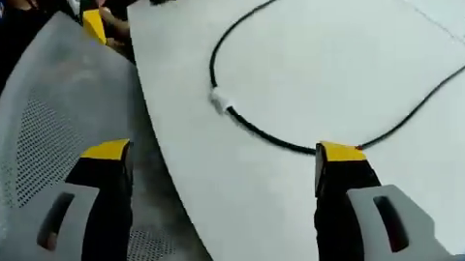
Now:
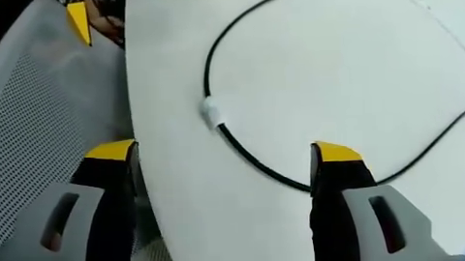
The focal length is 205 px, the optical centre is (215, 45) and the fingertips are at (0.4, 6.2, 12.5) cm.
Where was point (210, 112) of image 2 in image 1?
[219, 99]
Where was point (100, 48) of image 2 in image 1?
[111, 64]
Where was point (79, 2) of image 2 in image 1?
[94, 9]
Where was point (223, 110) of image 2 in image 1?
[229, 97]
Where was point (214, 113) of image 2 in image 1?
[222, 100]
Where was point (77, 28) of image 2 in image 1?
[94, 32]
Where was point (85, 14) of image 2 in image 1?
[100, 19]
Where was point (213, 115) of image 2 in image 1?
[222, 101]
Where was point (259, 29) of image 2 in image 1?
[253, 35]
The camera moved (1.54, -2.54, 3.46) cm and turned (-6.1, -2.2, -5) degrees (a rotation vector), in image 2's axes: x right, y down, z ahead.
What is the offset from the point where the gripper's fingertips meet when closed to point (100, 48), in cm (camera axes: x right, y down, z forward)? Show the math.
In image 1: (111, 64)
Lens distortion: too large to triangulate
Depth by eye ~ 29.6 cm
Right of the camera ~ -18.8 cm
Down from the camera ~ 0.5 cm
Offset = (right, down, depth) - fingertips = (-18.8, 0.5, 29.6) - (0.4, 6.2, 12.5) = (-19.2, -5.7, 17.1) cm
Between the fingers? no
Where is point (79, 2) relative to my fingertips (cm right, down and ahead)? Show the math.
In image 1: (94, 9)
Lens distortion: too large to triangulate
Depth by eye ~ 18.5 cm
Right of the camera ~ -14.9 cm
Down from the camera ~ -4.7 cm
Offset = (right, down, depth) - fingertips = (-14.9, -4.7, 18.5) - (0.4, 6.2, 12.5) = (-15.3, -10.9, 6.0) cm
Between the fingers? no
